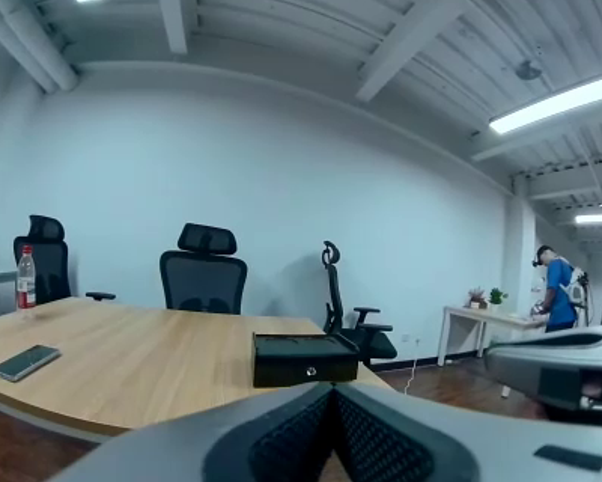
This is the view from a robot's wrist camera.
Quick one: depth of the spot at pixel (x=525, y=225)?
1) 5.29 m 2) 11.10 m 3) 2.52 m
3
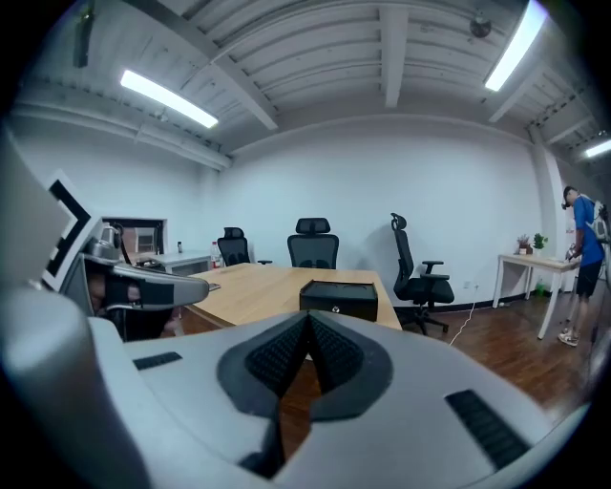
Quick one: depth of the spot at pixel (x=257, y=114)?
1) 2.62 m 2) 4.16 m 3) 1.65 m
3
